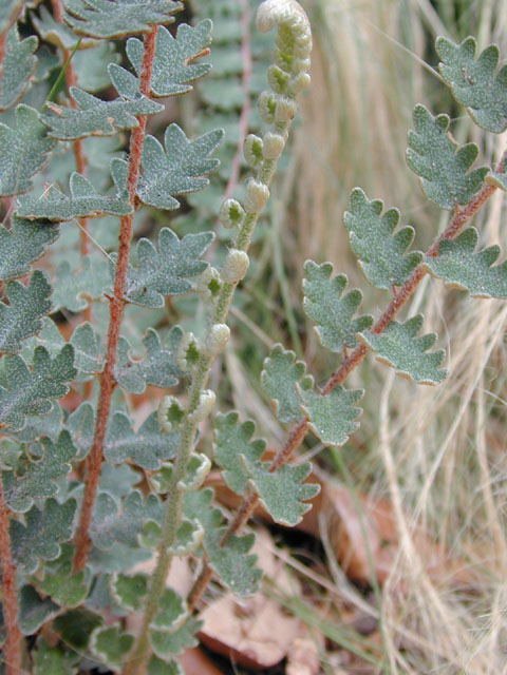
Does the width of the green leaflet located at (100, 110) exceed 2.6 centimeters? nope
